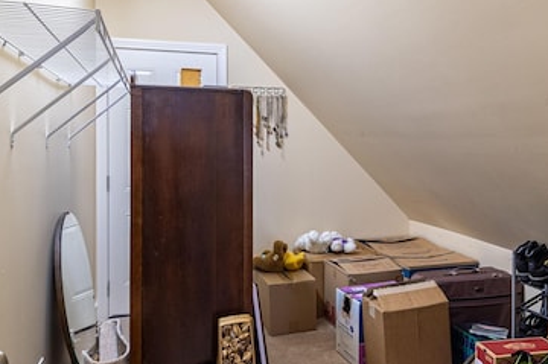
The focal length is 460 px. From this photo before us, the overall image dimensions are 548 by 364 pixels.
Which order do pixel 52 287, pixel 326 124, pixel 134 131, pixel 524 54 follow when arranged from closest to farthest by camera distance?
pixel 524 54 → pixel 134 131 → pixel 52 287 → pixel 326 124

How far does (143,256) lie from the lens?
2003mm

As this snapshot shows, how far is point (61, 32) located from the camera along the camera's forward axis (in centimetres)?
158

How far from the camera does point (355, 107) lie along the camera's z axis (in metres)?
3.02

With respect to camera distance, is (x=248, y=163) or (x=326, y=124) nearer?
(x=248, y=163)

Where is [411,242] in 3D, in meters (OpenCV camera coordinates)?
(1.17, 0.51, 3.85)

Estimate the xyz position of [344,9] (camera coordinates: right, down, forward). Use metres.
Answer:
(0.35, -0.84, 2.19)

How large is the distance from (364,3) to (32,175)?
5.22 ft

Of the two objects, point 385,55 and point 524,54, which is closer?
point 524,54

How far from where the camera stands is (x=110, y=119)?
11.9ft

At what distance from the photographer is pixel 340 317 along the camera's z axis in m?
2.98

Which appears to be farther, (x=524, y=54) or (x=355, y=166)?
(x=355, y=166)

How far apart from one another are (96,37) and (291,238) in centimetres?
256

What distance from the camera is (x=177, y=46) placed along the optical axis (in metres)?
3.65

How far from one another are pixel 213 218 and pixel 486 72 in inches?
50.7

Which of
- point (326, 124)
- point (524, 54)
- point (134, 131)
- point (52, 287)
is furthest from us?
point (326, 124)

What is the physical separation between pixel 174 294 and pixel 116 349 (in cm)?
63

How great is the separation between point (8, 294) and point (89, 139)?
197cm

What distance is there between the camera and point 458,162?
254 centimetres

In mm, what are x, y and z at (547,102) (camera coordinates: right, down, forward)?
(1030, -298, 1647)

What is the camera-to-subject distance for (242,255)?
82.6 inches

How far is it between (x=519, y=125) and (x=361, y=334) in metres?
1.53

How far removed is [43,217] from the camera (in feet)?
7.14
